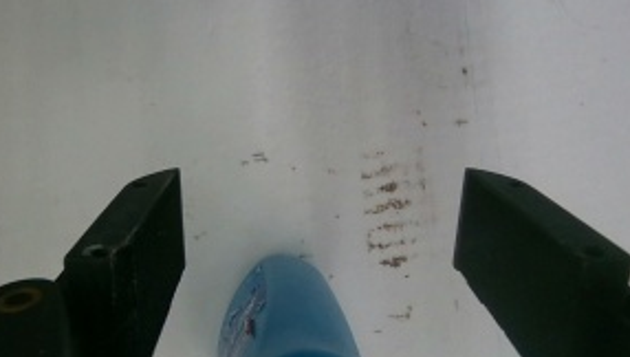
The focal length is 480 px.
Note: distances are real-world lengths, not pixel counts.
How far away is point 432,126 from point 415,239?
6.9 centimetres

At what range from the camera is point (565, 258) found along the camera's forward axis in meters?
0.07

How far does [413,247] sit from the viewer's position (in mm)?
298

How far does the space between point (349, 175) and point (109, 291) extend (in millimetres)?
232

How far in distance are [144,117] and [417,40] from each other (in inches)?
6.75

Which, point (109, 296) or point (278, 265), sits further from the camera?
point (278, 265)

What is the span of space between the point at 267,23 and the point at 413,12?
89 millimetres

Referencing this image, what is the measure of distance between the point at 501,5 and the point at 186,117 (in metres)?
0.20

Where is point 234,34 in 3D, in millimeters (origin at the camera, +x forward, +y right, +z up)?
(283, -48, 86)

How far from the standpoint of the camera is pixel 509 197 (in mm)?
90

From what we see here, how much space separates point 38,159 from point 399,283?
0.750 ft

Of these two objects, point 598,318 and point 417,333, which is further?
point 417,333

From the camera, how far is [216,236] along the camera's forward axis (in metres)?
0.28

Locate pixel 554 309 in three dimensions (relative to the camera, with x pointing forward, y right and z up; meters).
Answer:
(0.077, 0.037, -0.020)

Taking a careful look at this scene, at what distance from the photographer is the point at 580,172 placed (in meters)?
0.31

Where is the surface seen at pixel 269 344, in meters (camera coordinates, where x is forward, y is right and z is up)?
(0.142, -0.014, -0.050)

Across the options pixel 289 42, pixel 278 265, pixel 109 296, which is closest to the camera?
pixel 109 296

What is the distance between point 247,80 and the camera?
0.28 metres

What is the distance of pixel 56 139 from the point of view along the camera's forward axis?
271mm

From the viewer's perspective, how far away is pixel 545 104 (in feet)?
1.01

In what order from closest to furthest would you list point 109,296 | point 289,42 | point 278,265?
point 109,296 → point 278,265 → point 289,42

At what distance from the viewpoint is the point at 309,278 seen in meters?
0.25

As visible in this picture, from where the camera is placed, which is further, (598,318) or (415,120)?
(415,120)
